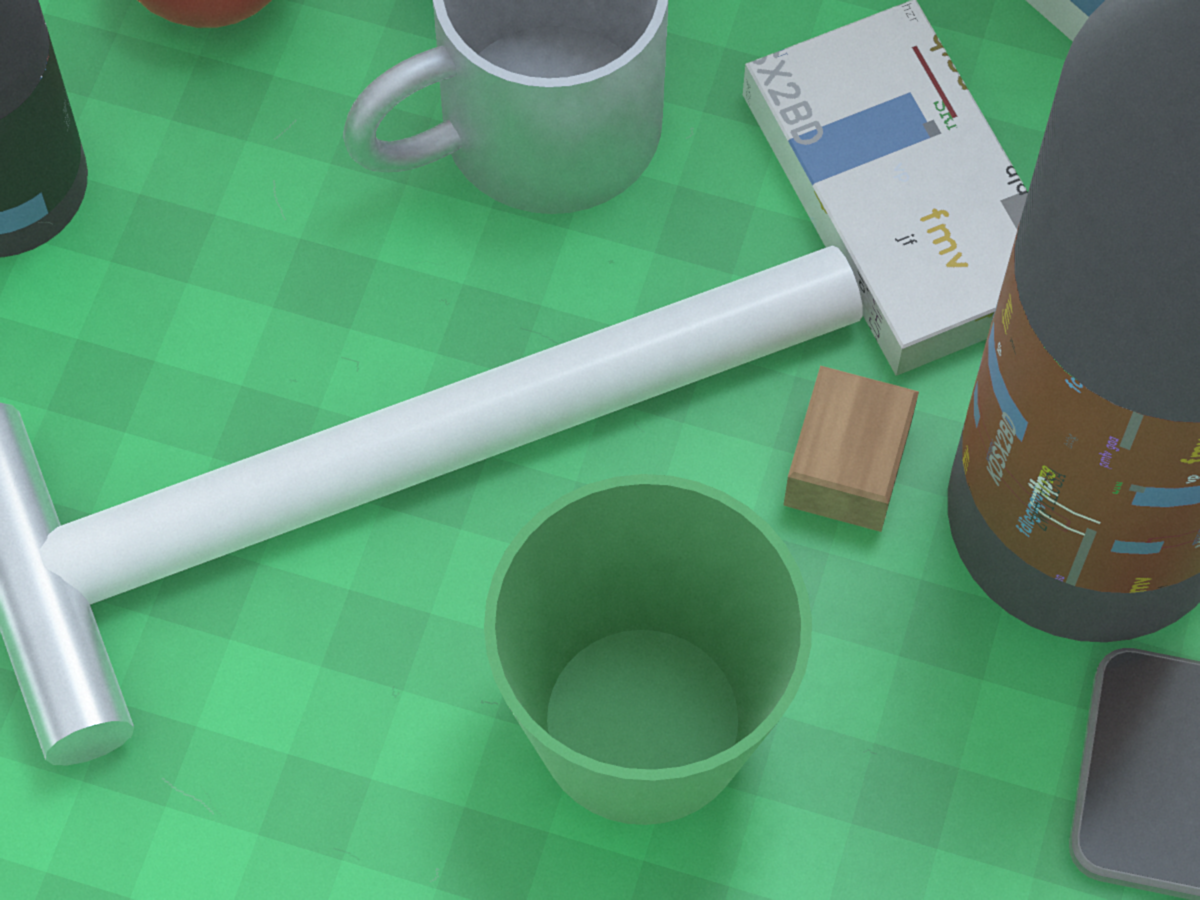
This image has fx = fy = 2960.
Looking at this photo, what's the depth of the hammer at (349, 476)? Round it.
Roughly 89 centimetres.
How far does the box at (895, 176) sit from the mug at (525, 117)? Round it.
That's roughly 12 centimetres.
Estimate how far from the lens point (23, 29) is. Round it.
About 87 centimetres.
